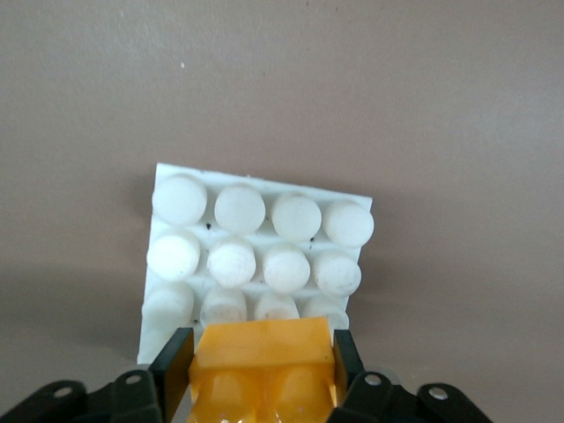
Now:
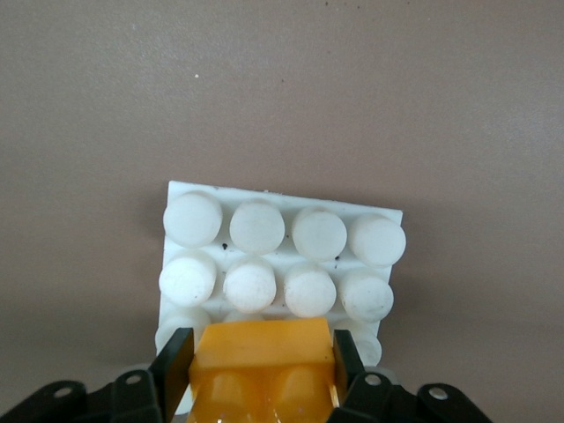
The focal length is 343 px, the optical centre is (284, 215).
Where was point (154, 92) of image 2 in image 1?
[142, 78]
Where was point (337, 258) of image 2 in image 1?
[311, 239]
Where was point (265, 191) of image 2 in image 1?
[248, 176]
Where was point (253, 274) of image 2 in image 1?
[235, 252]
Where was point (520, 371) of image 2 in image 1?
[468, 341]
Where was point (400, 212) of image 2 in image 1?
[370, 199]
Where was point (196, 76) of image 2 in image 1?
[182, 65]
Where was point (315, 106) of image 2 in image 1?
[295, 98]
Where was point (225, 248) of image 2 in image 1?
[208, 228]
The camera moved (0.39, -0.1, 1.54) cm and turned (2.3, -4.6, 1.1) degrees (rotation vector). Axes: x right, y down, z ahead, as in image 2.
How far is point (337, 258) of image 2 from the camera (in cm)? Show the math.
In image 1: (311, 239)
Lens distortion: small
Without the rotation = (311, 239) rotated by (-2.3, 4.6, -1.1) degrees = (340, 252)
Shift in y = 252 − 258 = -6 px, too small to triangulate
Depth by eye ≈ 18.7 cm
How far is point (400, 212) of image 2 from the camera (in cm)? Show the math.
In image 1: (370, 199)
Lens distortion: small
Without the rotation = (370, 199) rotated by (-2.3, 4.6, -1.1) degrees = (400, 211)
Shift in y = 211 − 212 = -1 px, too small to triangulate
Depth by eye ≈ 18.9 cm
